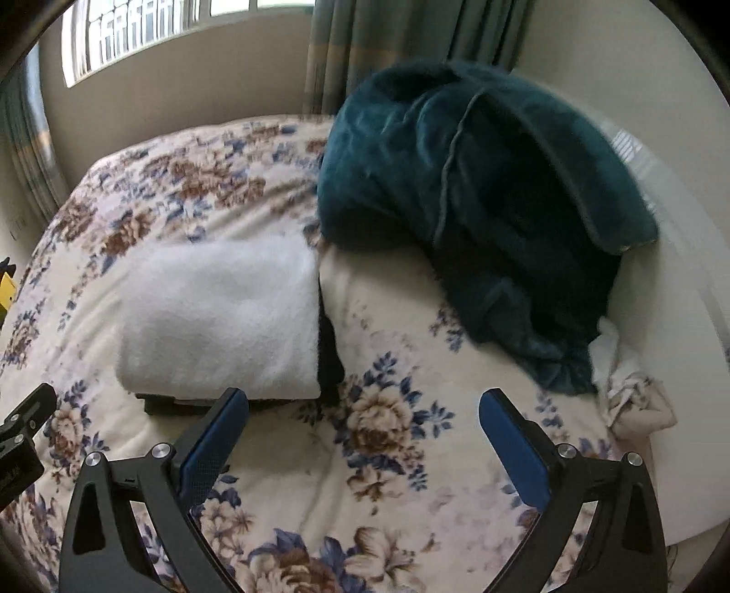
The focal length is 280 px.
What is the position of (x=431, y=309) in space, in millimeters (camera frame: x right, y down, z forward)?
(131, -2, 566)

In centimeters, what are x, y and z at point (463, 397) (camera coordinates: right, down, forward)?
(17.6, 16.0, 47.8)

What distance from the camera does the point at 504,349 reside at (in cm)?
55.0

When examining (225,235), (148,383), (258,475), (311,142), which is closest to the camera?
(148,383)

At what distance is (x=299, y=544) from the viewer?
0.976 feet

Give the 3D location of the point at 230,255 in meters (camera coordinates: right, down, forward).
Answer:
(-0.210, -0.084, 0.386)

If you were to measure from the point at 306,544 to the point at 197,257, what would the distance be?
465 mm

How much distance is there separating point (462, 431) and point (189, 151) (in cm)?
110.8

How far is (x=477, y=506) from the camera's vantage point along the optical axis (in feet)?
1.19

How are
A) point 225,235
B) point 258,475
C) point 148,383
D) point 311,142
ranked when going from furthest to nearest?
point 311,142 > point 225,235 > point 258,475 > point 148,383

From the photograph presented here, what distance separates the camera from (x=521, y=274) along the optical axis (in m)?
0.51

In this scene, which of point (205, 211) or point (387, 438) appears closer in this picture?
point (387, 438)

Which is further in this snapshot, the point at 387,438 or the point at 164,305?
the point at 387,438

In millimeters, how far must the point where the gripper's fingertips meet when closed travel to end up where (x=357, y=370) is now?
350

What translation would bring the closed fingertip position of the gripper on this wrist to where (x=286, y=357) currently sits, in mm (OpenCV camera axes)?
(-104, 23, 211)

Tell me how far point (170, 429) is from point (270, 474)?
0.18 m

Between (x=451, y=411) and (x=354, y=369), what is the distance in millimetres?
189

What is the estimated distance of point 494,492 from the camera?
37.7 centimetres

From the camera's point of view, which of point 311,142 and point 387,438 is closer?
point 387,438

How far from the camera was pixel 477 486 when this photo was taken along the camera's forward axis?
38.5cm

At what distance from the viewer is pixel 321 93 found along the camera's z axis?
84.3cm

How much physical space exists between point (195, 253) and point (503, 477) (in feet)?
2.11

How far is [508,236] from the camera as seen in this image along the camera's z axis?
1.618 feet

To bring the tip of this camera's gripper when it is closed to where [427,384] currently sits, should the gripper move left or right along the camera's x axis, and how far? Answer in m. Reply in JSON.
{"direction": "right", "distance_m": 0.105}

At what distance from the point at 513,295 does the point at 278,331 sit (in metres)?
0.43

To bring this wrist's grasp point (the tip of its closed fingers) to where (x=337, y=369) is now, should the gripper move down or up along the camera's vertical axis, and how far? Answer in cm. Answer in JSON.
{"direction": "down", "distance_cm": 5.9}

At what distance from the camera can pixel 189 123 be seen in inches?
34.06
